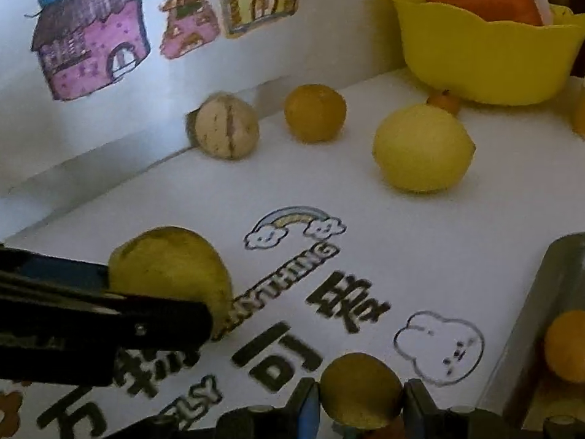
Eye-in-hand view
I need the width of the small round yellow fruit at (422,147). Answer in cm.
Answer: 5.8 cm.
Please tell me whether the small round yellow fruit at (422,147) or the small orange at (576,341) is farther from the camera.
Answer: The small round yellow fruit.
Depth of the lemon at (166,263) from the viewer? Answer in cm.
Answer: 16.5 cm.
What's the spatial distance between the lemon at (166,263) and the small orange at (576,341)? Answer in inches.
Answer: 6.6 in.
